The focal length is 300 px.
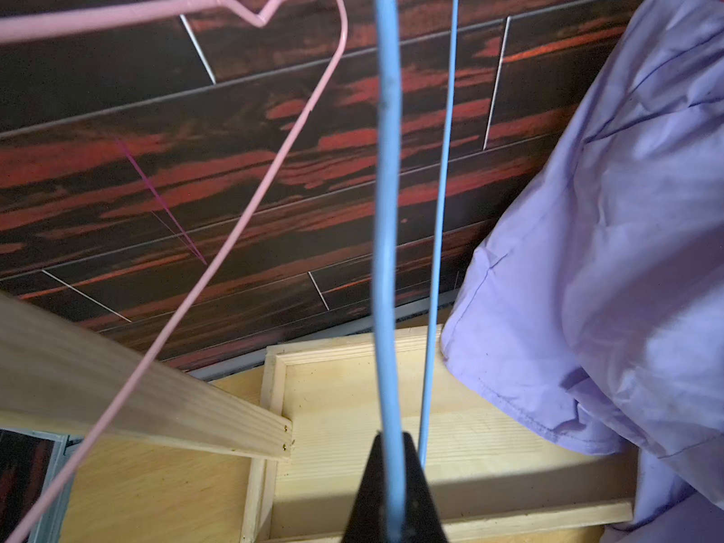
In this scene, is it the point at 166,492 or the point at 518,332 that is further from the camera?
the point at 166,492

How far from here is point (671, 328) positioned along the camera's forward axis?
0.658 ft

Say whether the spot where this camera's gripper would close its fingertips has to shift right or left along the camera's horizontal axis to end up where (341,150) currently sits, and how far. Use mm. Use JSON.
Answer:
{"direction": "left", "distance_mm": 25}

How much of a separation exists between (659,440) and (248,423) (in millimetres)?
381

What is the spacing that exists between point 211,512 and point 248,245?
332mm

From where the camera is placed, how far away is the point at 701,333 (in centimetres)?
18.0

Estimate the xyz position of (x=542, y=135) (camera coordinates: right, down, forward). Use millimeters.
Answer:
(191, -134, 307)

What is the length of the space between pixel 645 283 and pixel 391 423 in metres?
0.268

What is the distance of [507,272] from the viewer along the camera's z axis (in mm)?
358

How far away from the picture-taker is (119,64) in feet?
0.640

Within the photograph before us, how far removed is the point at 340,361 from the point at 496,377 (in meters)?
0.224

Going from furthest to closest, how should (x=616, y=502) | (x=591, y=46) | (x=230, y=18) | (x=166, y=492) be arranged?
(x=166, y=492) → (x=616, y=502) → (x=591, y=46) → (x=230, y=18)

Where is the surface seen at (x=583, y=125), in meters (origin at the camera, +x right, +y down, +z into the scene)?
(0.197, -0.122, 0.256)

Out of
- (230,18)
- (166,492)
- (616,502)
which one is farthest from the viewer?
(166,492)

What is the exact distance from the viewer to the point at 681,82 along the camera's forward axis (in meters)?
0.177

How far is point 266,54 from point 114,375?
204 millimetres

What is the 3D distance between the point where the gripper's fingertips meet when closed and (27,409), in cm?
15.9

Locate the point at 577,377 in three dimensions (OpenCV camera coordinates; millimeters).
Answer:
(287, 132, 380)

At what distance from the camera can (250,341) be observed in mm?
494

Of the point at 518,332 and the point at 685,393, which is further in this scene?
the point at 518,332

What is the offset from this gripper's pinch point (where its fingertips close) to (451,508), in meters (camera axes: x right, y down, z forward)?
(0.102, 0.219, 0.266)

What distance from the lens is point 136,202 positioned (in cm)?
26.9

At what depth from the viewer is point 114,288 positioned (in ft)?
1.104

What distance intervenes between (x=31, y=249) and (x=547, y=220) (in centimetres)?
47.1

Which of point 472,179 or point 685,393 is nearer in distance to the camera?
point 685,393

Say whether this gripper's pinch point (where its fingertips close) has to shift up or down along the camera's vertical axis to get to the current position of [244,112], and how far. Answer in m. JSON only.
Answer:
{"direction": "up", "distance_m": 0.160}

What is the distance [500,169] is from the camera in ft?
1.080
